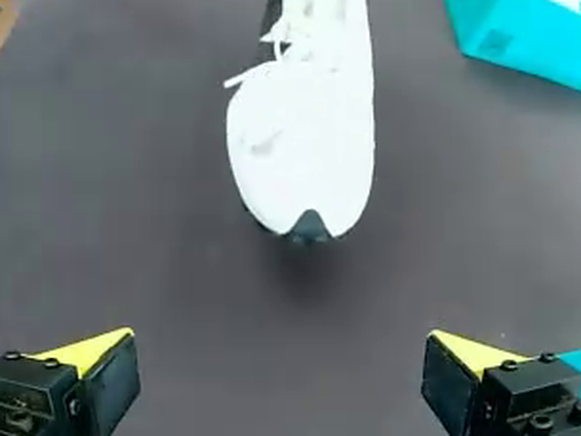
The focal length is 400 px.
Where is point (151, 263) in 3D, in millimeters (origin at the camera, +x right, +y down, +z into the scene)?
(-123, 42, 339)

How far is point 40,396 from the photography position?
0.064 m

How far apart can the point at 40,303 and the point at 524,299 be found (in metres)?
0.479

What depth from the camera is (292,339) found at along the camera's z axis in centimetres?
33.2

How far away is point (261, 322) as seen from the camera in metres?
0.334

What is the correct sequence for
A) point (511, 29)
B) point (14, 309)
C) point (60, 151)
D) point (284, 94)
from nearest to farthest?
point (284, 94), point (14, 309), point (60, 151), point (511, 29)

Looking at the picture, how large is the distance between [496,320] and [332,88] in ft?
0.932

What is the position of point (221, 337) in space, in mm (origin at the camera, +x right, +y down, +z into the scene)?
(-57, 101, 324)

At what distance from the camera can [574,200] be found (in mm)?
430

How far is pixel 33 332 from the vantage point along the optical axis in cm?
29.7

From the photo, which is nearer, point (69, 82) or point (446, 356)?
point (446, 356)

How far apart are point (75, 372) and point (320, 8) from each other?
27.1 cm

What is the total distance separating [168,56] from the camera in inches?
16.86

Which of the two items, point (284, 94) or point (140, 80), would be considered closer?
point (284, 94)

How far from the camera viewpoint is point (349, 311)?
0.347 m

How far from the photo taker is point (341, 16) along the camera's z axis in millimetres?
258

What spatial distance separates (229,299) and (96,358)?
25.0 cm

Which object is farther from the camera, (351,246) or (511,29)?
(511,29)

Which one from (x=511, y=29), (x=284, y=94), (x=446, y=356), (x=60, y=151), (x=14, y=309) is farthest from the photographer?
(x=511, y=29)

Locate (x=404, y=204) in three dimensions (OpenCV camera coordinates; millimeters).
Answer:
(115, -13, 394)

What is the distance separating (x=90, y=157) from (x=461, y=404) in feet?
1.277

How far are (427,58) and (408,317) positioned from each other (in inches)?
13.29

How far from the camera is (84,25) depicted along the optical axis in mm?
435
